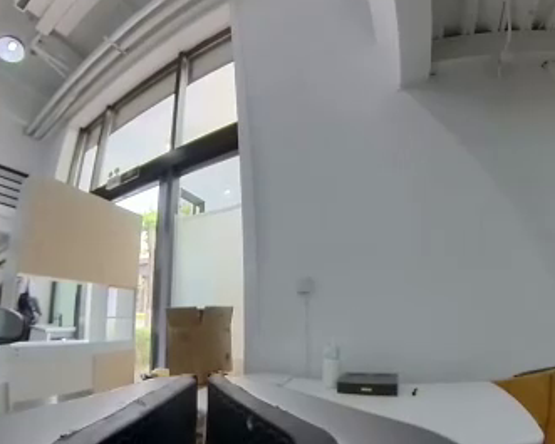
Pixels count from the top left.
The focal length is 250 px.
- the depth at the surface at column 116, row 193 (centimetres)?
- It's about 275.9 centimetres away.
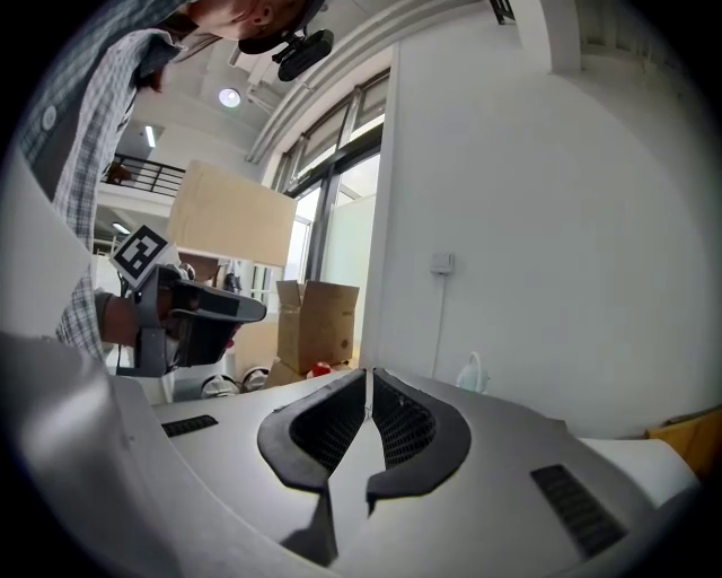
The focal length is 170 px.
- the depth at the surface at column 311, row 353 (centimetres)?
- It's about 73.9 centimetres away.
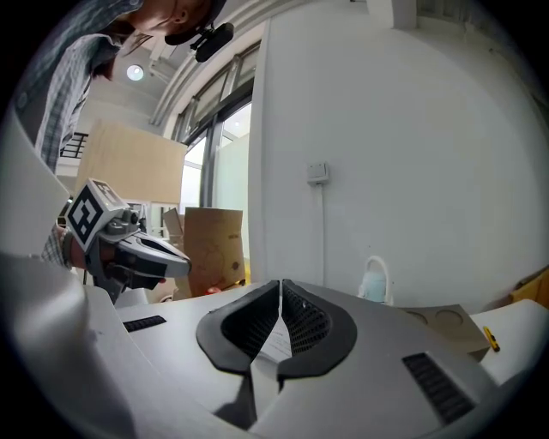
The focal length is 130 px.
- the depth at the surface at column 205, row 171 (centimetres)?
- It's about 139.2 centimetres away.
